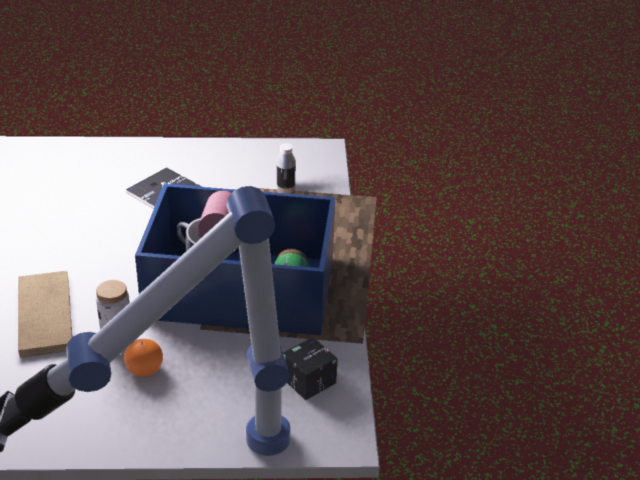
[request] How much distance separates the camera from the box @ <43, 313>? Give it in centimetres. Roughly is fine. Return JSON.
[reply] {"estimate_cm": 208}
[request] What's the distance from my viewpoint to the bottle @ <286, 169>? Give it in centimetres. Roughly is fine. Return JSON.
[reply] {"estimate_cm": 245}
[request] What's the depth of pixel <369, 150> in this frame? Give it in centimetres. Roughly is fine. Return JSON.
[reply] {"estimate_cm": 405}
